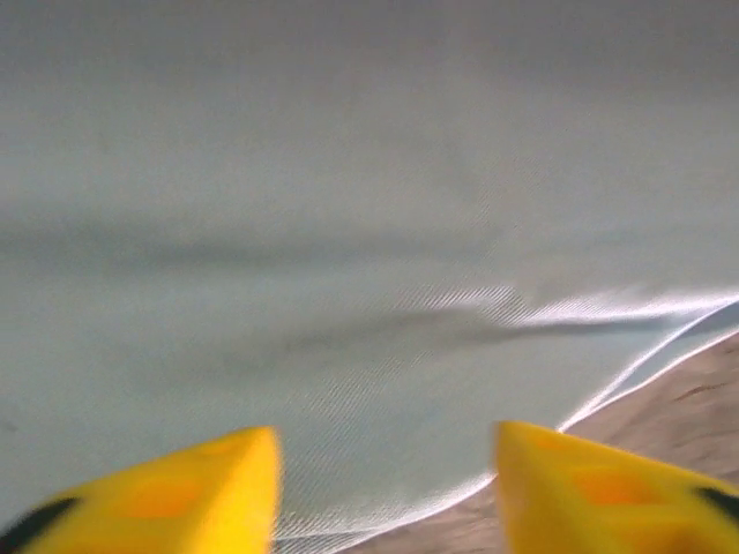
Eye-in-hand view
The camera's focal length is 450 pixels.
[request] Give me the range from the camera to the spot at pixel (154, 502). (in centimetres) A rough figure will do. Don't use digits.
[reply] Seven centimetres
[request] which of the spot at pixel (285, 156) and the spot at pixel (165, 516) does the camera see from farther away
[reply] The spot at pixel (285, 156)
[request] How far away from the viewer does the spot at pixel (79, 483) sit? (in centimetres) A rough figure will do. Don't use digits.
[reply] Fourteen centimetres
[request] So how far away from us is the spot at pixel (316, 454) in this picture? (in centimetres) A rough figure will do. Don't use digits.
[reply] Sixteen centimetres
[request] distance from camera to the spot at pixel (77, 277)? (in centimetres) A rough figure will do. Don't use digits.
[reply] Fourteen centimetres
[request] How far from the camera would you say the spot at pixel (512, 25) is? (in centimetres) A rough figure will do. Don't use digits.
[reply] Twenty centimetres
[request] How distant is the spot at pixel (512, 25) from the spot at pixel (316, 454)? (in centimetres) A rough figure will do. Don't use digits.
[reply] Twenty centimetres
